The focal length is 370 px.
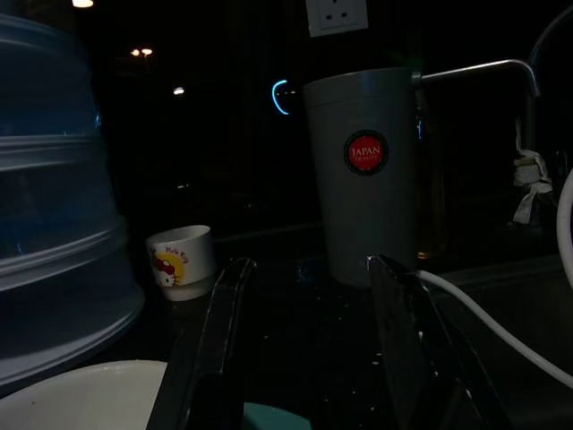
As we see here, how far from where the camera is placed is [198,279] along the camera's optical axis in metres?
0.471

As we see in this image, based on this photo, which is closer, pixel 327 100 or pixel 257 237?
pixel 327 100

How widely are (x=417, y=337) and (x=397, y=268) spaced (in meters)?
0.023

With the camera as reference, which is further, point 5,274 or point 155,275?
point 155,275

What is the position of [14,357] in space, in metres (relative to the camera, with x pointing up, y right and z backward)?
(-0.138, -0.266, -0.348)

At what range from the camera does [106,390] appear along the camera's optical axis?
0.218 meters

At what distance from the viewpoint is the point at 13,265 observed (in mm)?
324

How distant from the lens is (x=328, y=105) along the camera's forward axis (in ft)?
1.286

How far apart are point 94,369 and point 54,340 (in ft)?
0.623

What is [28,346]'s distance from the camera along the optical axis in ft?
1.186

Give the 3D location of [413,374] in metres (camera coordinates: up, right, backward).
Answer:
(-0.032, 0.025, -0.073)

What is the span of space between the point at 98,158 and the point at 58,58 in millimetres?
105

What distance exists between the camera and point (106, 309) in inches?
16.57

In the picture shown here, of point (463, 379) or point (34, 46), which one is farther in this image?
point (34, 46)

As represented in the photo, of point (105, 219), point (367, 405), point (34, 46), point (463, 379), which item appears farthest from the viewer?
point (105, 219)

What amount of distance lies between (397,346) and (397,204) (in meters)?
0.344

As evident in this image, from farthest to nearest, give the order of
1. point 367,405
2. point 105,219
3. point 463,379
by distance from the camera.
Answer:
point 105,219
point 367,405
point 463,379

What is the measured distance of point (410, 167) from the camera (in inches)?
16.08

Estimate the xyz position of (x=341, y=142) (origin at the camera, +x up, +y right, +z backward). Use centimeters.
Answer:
(7.8, 5.6, -39.5)

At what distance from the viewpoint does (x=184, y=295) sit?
1.549ft

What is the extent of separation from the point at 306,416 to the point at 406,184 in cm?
26.3

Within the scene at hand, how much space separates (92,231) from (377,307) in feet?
1.236

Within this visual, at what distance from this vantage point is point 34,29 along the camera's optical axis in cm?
32.8
